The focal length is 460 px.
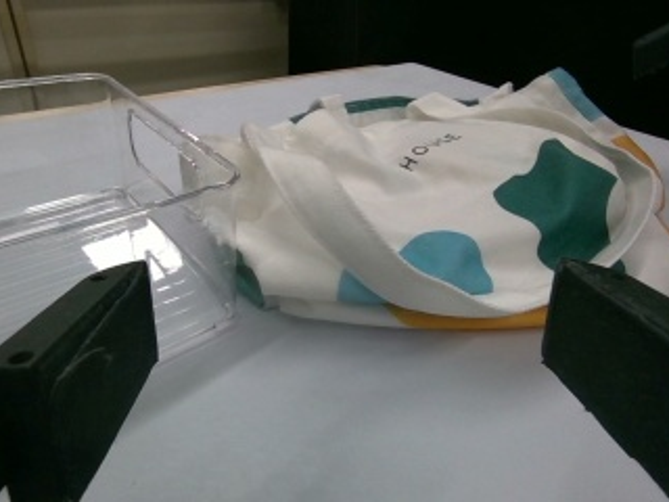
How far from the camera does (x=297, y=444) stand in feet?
0.570

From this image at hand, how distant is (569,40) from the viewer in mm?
742

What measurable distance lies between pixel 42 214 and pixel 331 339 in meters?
0.197

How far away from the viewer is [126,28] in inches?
53.53

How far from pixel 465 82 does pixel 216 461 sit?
0.603 metres

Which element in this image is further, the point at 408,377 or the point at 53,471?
the point at 408,377

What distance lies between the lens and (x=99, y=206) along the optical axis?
0.935ft

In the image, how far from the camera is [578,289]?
0.085 meters

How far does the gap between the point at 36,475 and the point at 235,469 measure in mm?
113

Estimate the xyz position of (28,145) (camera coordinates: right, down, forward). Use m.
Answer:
(-0.184, -0.064, 0.260)

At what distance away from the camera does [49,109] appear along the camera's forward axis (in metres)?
0.251

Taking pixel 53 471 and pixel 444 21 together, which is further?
pixel 444 21

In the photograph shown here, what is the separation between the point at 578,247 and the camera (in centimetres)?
23.9

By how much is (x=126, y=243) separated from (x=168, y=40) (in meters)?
1.561

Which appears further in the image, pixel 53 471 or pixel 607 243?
pixel 607 243

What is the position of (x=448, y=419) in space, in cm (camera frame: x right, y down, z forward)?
(4.7, 7.1, 19.3)

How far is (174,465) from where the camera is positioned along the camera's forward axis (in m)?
0.159
